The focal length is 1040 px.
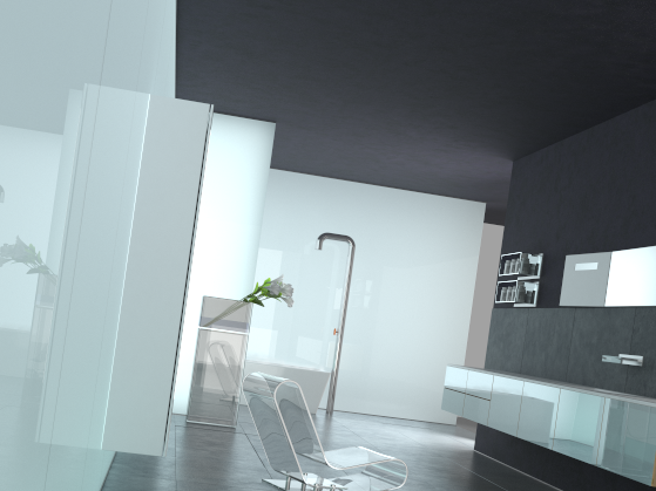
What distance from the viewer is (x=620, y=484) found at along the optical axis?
29.5ft

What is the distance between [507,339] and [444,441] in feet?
7.10

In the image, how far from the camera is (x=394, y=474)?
27.3 feet

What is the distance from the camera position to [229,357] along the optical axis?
39.8 feet

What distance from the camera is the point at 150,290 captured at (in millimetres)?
6449

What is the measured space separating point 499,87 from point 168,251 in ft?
15.2

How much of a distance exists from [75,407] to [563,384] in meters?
6.44

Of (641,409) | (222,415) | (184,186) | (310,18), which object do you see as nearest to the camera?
(184,186)

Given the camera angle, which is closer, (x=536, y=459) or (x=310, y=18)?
(x=310, y=18)

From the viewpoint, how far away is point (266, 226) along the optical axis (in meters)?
17.0

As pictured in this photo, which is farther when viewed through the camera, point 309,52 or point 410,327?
point 410,327

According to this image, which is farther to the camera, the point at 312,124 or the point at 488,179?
the point at 488,179

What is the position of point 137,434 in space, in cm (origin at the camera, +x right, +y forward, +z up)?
(-118, 638, -117)

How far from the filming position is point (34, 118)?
6.84ft

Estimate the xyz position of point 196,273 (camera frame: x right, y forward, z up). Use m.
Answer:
(-1.63, 12.92, -0.35)

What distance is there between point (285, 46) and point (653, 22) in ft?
11.1

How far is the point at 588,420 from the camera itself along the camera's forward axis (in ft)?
26.5

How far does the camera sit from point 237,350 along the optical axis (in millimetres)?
12149

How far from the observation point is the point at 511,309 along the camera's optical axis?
499 inches

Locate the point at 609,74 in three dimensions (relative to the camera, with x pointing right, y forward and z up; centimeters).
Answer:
(242, 905, 146)

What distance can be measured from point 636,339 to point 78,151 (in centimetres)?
716

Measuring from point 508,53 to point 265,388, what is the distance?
350cm

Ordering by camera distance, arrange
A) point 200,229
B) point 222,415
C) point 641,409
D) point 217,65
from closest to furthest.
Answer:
point 641,409, point 217,65, point 222,415, point 200,229
